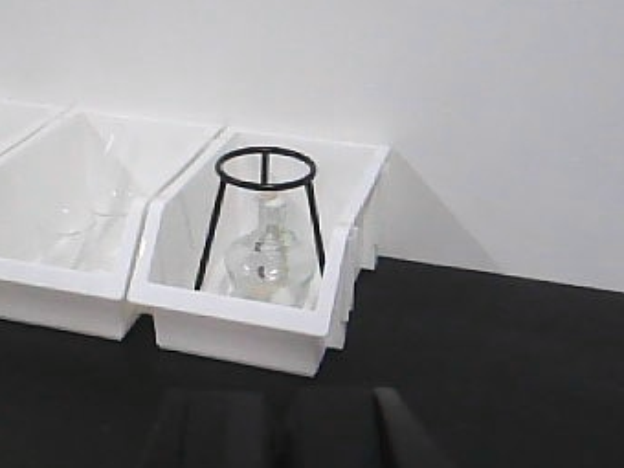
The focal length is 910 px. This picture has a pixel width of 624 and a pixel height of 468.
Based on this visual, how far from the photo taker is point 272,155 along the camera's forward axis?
0.76 metres

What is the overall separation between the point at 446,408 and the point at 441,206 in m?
0.23

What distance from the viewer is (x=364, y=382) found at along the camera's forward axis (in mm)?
681

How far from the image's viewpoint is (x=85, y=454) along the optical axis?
1.960 feet

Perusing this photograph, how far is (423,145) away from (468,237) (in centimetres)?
9.8

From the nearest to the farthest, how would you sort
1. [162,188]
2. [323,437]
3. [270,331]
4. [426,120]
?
[323,437] < [270,331] < [162,188] < [426,120]

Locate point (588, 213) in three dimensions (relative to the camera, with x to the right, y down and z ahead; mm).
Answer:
(241, -18, 803)

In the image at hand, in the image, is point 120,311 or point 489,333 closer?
point 120,311

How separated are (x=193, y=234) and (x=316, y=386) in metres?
0.16

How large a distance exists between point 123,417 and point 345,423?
55.5cm

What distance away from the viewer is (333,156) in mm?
820

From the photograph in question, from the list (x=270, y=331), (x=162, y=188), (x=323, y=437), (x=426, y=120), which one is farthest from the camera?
(x=426, y=120)

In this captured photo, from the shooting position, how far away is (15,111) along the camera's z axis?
2.902ft

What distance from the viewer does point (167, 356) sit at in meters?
0.70

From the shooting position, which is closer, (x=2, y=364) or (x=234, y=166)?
(x=2, y=364)

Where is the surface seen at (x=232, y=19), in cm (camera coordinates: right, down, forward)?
(-7.1, -19.2, 80.1)

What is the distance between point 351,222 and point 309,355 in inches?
4.06

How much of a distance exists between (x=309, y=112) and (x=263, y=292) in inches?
7.13

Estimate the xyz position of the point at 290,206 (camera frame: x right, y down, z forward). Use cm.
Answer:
(-1.7, -2.2, 72.5)

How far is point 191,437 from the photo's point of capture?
100 mm

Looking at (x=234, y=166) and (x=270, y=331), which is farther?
(x=234, y=166)

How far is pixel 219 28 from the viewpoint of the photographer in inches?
31.82

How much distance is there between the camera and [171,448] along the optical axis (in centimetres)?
9.8
